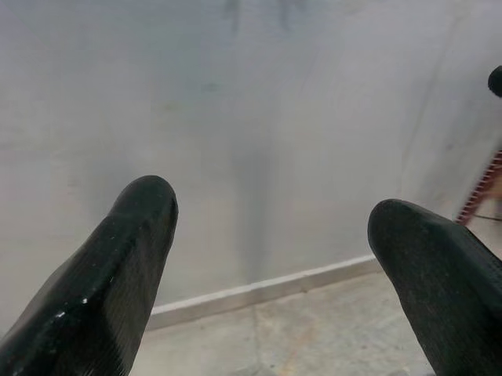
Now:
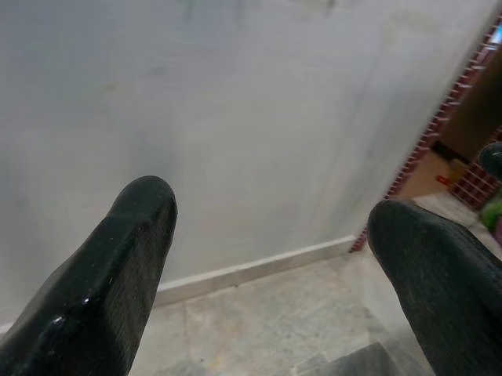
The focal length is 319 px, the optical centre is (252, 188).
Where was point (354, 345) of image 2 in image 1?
hidden
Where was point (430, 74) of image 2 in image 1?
out of view
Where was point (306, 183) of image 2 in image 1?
[373, 184]
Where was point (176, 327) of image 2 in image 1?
[247, 331]
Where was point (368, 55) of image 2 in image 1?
[434, 37]
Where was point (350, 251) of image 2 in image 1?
hidden
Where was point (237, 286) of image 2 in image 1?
[306, 292]
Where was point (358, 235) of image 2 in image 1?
hidden
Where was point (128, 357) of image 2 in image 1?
on the gripper
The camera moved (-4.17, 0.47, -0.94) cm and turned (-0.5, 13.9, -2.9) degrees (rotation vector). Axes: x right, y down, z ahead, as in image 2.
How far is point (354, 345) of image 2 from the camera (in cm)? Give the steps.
Same point in image 1: hidden, so can't triangulate
Depth ≈ 97.2 cm
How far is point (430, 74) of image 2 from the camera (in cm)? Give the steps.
Same point in image 1: out of view, so can't triangulate
Depth ≈ 83.4 cm
